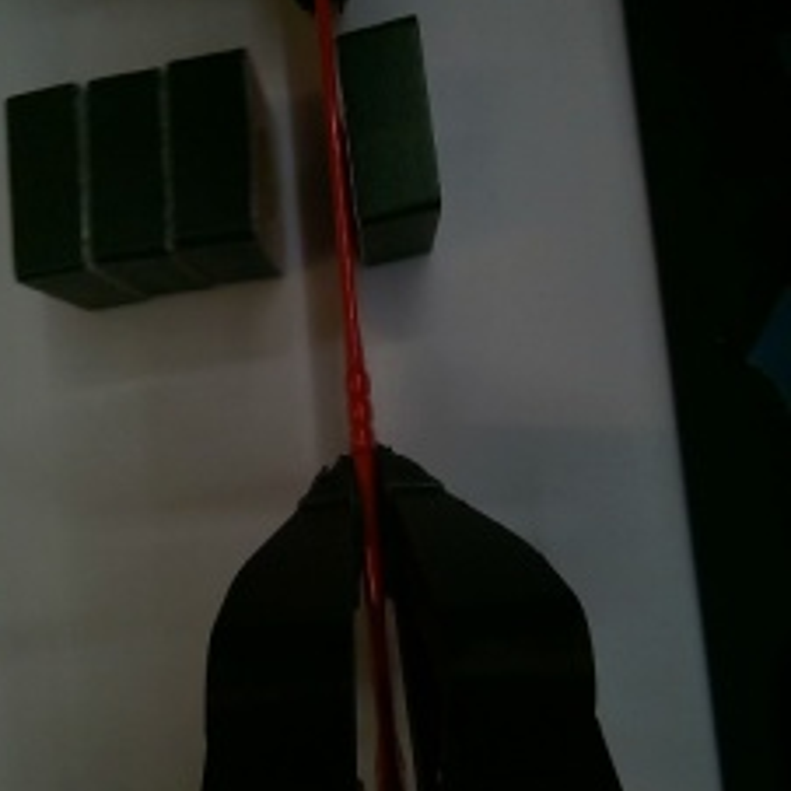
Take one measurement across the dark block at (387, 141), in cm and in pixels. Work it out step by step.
True span ≈ 1.8 cm
Edge pixels: (352, 145), (432, 136)
Span in pixels = √((432 - 352)² + (145 - 136)²) = 81 px
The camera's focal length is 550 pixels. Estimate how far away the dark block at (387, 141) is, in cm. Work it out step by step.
Depth = focal length × true span / span in pixels = 550 × 1.8 / 81 = 12.2 cm
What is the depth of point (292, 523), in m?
0.099
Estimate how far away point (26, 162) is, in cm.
12.7
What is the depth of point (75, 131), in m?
0.126
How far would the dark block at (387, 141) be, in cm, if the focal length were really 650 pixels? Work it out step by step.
Depth = focal length × true span / span in pixels = 650 × 1.8 / 81 = 14.4 cm
